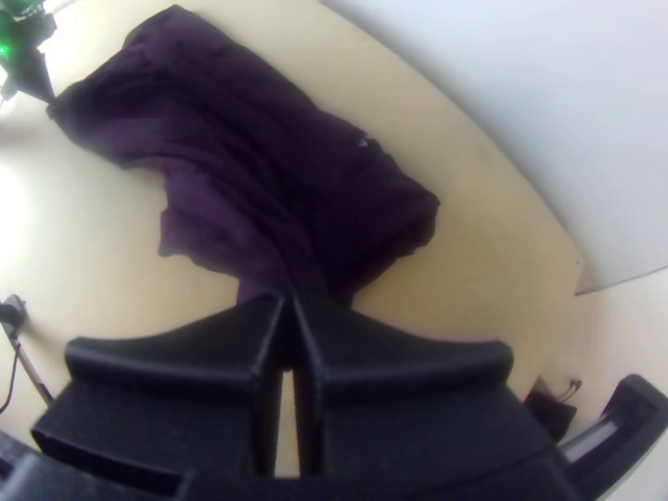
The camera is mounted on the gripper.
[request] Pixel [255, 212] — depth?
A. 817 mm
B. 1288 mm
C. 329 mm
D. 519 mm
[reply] C.
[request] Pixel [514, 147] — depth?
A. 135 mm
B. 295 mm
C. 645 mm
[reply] C.
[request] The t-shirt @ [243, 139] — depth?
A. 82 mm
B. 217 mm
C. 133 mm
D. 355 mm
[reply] D.
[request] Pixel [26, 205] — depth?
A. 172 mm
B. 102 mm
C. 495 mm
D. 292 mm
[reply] D.
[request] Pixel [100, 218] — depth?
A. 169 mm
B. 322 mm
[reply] B.
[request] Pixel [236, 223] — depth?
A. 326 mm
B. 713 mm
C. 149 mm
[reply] A.
